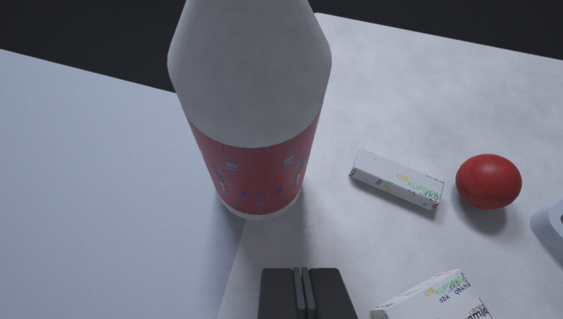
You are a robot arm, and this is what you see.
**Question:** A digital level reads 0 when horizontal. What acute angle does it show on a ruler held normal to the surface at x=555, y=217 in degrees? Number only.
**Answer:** 90

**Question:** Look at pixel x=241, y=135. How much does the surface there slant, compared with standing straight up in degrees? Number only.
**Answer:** 0

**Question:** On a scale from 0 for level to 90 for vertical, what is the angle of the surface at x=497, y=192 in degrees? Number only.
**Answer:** 47

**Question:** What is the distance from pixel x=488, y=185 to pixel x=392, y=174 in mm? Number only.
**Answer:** 60

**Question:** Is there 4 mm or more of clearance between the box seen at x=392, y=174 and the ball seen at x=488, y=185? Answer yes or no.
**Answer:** Yes

